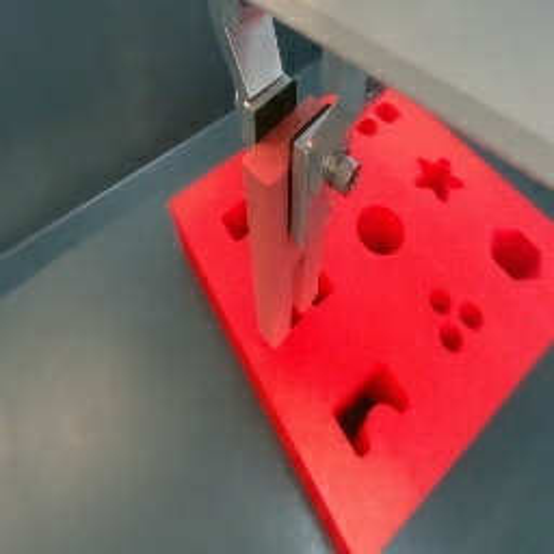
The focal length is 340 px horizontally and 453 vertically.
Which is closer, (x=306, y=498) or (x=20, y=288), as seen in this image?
(x=306, y=498)

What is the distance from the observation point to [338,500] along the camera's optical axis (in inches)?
7.04

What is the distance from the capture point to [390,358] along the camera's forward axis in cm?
21.0

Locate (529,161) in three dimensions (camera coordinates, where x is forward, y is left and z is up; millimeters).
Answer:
(61, -47, 16)

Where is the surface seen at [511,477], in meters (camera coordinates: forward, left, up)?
(0.226, -0.163, -0.102)

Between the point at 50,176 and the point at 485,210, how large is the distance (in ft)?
1.23

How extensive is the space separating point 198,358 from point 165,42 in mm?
227

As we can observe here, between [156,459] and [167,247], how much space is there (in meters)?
0.14

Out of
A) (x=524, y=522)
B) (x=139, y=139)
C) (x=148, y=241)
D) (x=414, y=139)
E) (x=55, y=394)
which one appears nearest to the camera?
(x=524, y=522)

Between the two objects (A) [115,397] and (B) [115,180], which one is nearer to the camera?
(A) [115,397]

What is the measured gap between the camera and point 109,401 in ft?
0.84

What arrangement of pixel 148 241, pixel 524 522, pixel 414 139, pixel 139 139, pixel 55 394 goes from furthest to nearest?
pixel 139 139 > pixel 148 241 > pixel 414 139 > pixel 55 394 > pixel 524 522

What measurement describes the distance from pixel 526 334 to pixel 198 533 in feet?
0.76

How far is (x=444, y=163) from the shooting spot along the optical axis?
0.28 m

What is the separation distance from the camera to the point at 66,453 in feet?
0.79

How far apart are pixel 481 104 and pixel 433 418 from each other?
167 mm

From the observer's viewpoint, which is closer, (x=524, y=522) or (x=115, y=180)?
(x=524, y=522)

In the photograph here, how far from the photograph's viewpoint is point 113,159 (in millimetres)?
337

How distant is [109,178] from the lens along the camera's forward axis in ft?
1.13

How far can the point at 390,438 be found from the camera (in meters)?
0.19

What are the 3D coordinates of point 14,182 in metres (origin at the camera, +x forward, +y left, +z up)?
(0.296, 0.228, 0.063)

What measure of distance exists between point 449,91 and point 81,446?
27.4cm

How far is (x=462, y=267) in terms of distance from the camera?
0.23 metres
